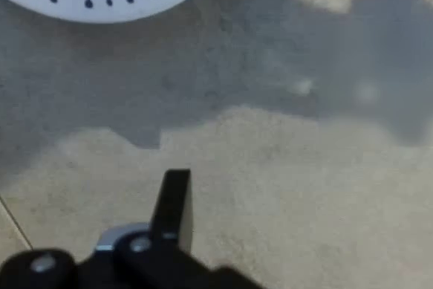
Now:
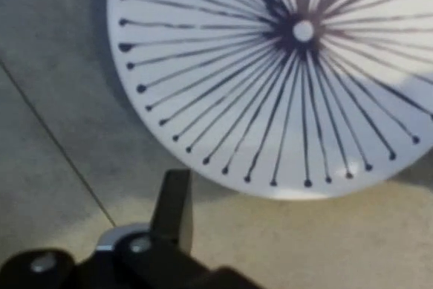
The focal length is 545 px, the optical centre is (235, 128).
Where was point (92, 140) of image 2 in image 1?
out of view
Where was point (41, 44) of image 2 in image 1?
out of view
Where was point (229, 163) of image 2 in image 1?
out of view
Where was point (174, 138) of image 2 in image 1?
out of view
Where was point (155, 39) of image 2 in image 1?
out of view
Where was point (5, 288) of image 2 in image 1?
on the gripper
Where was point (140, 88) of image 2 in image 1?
out of view
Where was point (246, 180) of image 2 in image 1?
out of view
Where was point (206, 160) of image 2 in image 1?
out of view
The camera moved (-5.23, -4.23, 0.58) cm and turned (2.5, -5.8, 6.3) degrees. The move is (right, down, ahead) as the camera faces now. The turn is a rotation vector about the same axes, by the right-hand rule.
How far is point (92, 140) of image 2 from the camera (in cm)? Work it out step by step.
In image 1: out of view, so can't triangulate
Depth by eye ≈ 16.8 cm
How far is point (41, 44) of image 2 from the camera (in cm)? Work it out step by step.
In image 1: out of view, so can't triangulate
Depth by eye ≈ 15.6 cm
